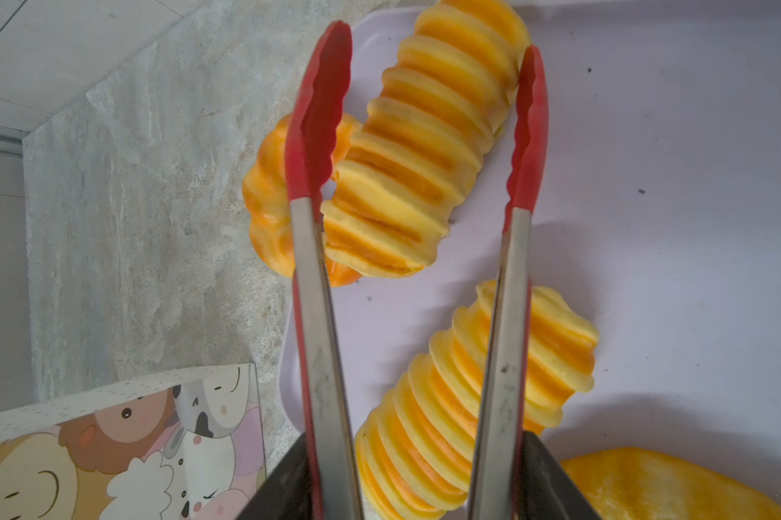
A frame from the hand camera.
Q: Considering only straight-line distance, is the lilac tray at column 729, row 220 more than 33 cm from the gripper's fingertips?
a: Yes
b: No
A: b
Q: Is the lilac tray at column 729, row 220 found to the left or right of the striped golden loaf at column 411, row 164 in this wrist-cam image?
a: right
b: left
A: a
